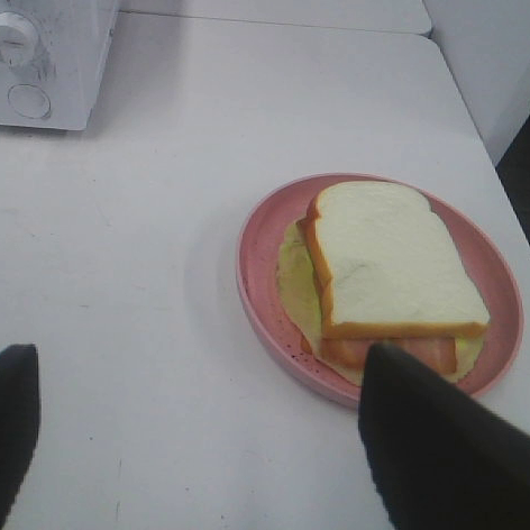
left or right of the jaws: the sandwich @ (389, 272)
I'm going with right.
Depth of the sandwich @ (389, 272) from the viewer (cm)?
Around 39.1 cm.
